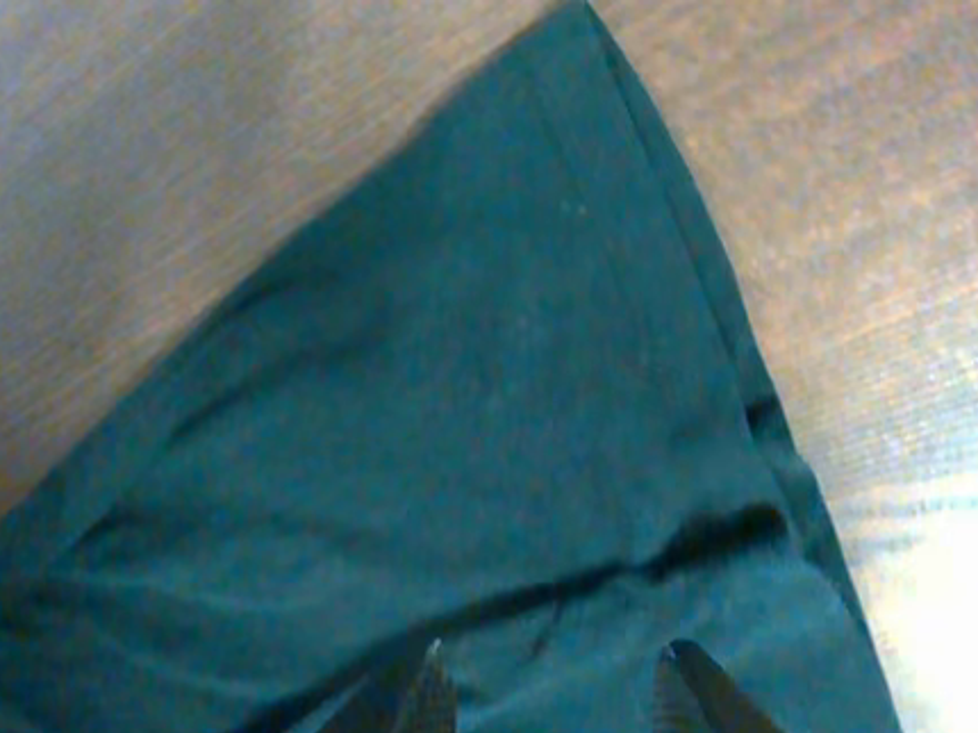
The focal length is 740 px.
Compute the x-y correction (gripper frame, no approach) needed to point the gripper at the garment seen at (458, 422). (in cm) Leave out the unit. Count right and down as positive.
[-3.2, 4.2]
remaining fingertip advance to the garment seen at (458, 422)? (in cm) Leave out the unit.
16.4
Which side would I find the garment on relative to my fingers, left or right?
left
